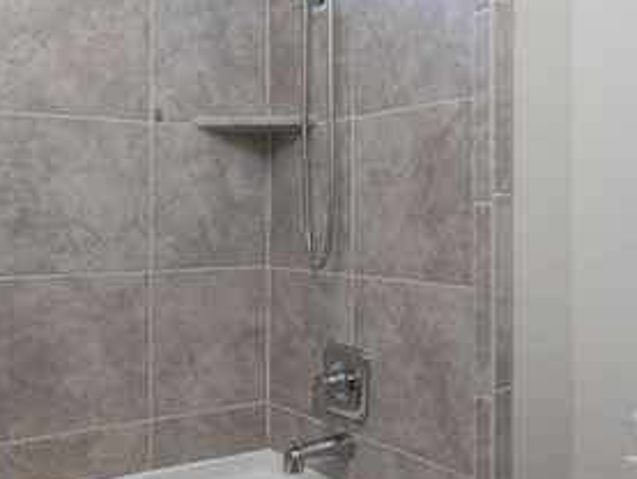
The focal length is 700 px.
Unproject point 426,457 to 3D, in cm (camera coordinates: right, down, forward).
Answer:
(21, 44, 155)

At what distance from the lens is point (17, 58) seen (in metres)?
1.47

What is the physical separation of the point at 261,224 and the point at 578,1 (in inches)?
36.0

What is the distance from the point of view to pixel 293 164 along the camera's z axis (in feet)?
6.05

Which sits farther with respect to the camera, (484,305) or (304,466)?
(304,466)

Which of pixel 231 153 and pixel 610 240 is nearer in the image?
pixel 610 240

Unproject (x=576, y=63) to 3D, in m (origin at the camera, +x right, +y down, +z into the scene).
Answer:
(0.51, -0.36, 1.53)

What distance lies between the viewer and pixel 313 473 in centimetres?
181

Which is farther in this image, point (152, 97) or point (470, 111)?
point (152, 97)

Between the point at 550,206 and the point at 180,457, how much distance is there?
41.9 inches

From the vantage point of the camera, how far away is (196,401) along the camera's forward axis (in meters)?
1.82

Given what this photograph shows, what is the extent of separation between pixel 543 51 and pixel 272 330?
3.16ft

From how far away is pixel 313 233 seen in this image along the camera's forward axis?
5.88ft

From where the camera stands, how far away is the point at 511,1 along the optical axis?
4.61 feet

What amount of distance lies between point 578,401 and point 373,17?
912 mm

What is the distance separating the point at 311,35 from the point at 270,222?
51 cm

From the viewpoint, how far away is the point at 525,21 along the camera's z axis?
1.44m

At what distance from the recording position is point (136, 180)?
168 centimetres

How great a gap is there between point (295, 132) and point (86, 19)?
23.7 inches

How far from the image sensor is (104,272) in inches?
64.7

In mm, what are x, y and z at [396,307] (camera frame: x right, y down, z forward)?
(157, 142, 1586)
